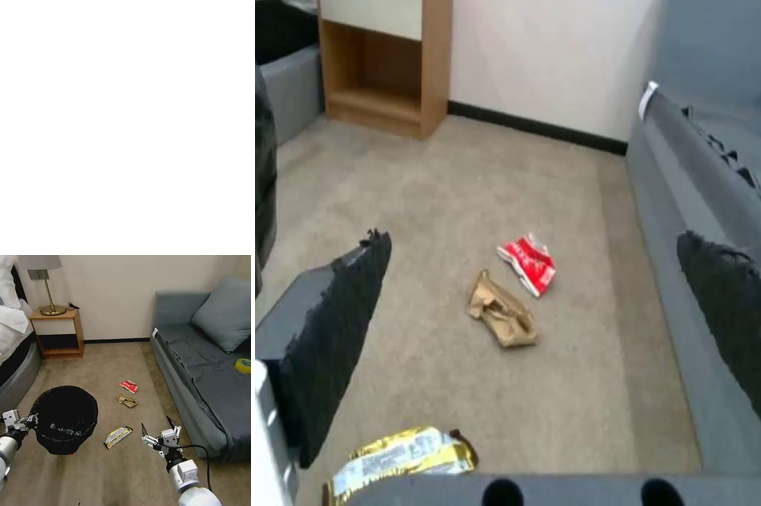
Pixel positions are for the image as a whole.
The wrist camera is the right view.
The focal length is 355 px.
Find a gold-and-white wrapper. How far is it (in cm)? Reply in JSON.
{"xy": [401, 455], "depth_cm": 50.6}
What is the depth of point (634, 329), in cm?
80.2
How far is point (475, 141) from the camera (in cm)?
144.6
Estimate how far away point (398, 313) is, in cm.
72.2
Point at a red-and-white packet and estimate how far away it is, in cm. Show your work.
Position in the image: (527, 262)
Edges: (514, 241), (549, 284)
Size in the image = √((549 - 514)² + (284 - 241)²) = 55 px
Actual size ≈ 14.5 cm
Distance = focal length × actual size / size in the image = 355 × 14.5 / 55 = 93.6 cm
